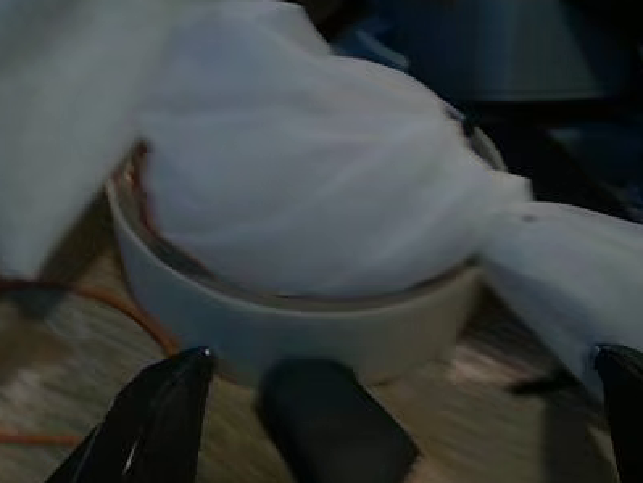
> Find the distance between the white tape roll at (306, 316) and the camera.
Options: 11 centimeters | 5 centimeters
11 centimeters
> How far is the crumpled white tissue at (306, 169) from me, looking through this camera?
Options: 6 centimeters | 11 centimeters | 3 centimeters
11 centimeters
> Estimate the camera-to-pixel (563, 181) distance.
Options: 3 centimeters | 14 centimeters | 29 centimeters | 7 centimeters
14 centimeters
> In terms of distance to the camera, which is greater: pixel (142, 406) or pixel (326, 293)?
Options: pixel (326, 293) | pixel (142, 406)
pixel (326, 293)
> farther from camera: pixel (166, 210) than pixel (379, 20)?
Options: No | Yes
No
